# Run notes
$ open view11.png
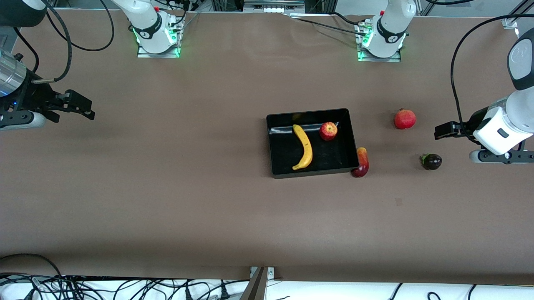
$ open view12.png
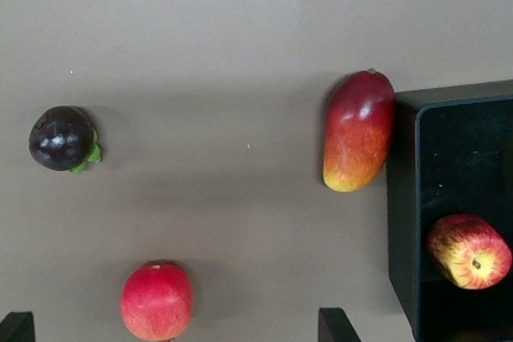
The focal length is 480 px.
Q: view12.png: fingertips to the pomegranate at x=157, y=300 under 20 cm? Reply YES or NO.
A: NO
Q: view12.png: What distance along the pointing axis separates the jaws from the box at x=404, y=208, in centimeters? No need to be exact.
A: roughly 29 cm
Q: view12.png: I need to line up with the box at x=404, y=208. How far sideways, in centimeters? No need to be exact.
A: right: 19 cm
